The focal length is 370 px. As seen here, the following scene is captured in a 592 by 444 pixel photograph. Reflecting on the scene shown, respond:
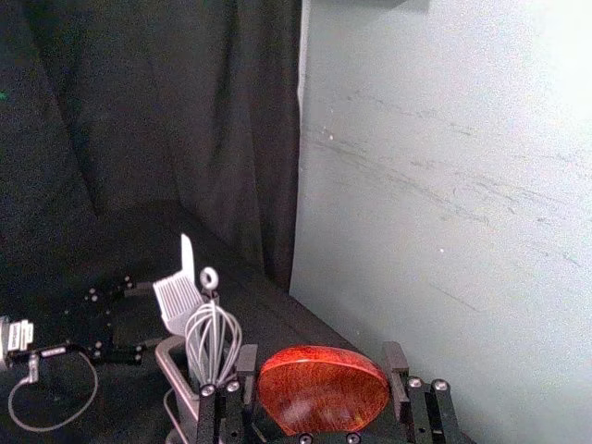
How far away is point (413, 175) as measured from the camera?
0.722 metres

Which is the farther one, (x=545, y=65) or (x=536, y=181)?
(x=536, y=181)

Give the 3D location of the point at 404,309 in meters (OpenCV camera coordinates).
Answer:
(0.257, 0.203, 0.855)

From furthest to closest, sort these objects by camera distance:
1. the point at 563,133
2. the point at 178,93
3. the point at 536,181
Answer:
the point at 178,93
the point at 536,181
the point at 563,133

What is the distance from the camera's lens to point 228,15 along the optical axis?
729 millimetres

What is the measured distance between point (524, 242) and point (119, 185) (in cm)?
81.4

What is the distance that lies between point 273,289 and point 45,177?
0.494m

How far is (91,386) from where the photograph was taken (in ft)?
1.546

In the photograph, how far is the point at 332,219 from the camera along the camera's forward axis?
3.060ft

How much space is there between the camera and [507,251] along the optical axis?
638mm

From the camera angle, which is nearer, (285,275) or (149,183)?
(149,183)

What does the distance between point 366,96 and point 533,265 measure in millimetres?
439

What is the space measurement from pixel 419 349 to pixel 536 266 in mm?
359

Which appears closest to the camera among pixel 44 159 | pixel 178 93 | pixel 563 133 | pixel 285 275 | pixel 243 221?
pixel 563 133

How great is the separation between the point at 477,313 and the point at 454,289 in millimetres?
60

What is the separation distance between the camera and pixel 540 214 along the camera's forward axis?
1.901 ft

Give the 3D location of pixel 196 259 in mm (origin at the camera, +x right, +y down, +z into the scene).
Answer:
(-194, 72, 717)

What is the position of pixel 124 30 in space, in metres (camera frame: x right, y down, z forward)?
(-0.310, -0.348, 0.654)

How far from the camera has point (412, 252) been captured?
0.787 metres

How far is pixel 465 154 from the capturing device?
63.5cm

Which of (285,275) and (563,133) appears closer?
(563,133)

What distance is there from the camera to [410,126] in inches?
27.29

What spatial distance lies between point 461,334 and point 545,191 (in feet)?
1.151
